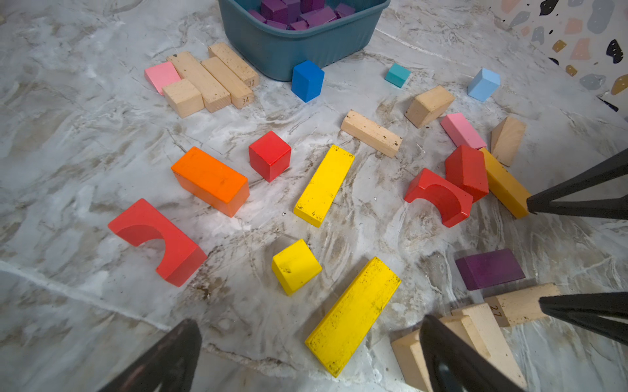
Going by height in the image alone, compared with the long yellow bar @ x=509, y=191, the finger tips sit lower.
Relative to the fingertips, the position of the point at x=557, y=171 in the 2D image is higher.
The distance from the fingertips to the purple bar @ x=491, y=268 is 20.5 centimetres.
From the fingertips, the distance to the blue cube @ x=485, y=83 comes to 43.3 centimetres.
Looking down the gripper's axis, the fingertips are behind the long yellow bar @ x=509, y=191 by 17.4 centimetres.
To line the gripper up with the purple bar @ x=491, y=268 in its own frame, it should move 17.1 centimetres to the right and 5.8 centimetres down.
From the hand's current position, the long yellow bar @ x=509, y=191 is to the right.
